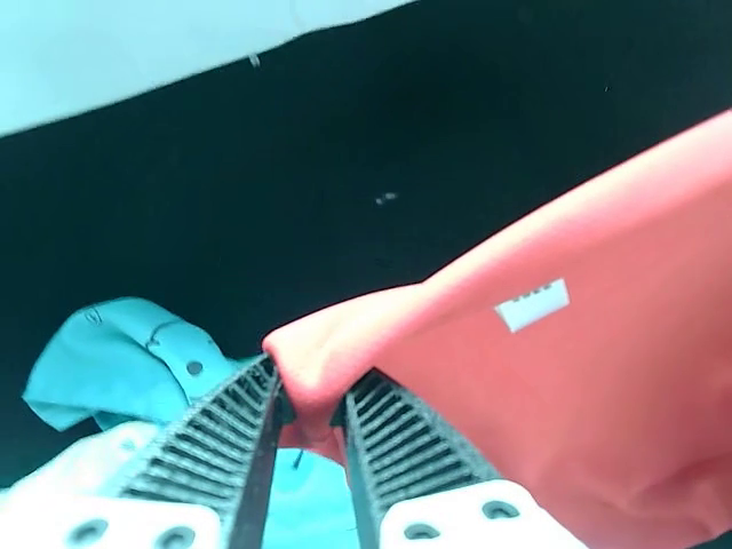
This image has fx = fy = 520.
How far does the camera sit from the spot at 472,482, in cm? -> About 8.5cm.
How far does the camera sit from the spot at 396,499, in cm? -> About 8.4cm.
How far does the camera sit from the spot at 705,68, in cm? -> About 32.4cm.
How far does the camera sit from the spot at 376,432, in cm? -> About 10.0cm.
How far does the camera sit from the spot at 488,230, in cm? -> About 35.2cm.
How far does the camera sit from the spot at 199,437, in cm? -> About 9.3cm.
